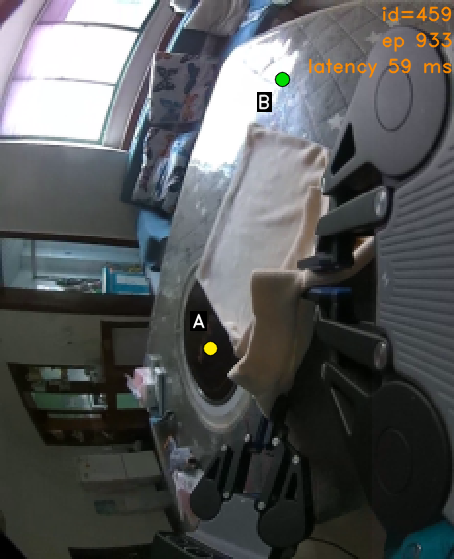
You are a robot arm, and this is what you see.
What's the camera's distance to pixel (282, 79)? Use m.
0.309 m
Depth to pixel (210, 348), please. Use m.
0.452 m
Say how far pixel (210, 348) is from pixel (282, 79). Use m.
0.467 m
